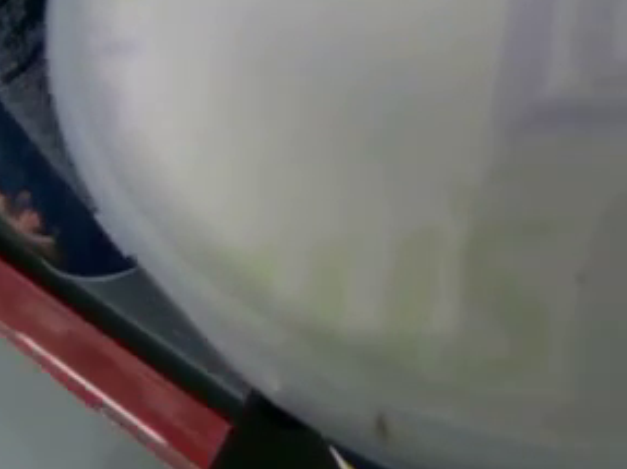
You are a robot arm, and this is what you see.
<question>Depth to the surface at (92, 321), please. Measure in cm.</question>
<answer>The camera is 32.9 centimeters from the surface at (92, 321).</answer>
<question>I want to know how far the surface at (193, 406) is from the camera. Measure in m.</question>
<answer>Roughly 0.299 meters from the viewpoint.</answer>
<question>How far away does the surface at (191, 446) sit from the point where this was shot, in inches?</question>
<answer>I'd estimate 11.6 inches.</answer>
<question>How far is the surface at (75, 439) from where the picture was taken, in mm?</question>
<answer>Its depth is about 1302 millimeters.</answer>
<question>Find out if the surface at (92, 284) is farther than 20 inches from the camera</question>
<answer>no</answer>
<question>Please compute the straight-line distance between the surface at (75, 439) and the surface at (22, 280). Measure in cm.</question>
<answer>It comes to 104.4 centimeters.</answer>
